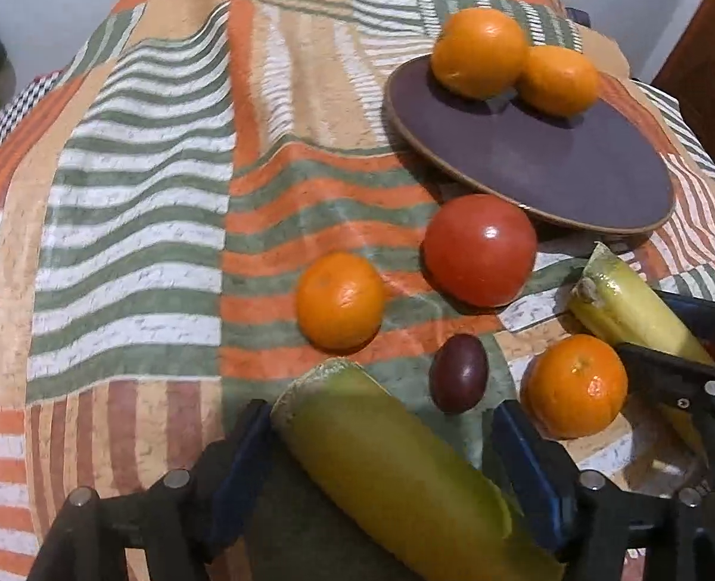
Input: Compute the depth difference, the cloth located at (137, 177) minus pixel (200, 319). Give it in centimetres.
Output: 5.0 cm
Input: Distance from the cloth located at (137, 177) to pixel (443, 153)? Give it in centimetres.
Output: 17.0 cm
Input: How far into the scene is pixel (614, 410), counting from the camera? Give it in centimetres.
Output: 9.7 cm
Input: Pick the farther one: pixel (516, 245) or pixel (443, 153).
Output: pixel (443, 153)
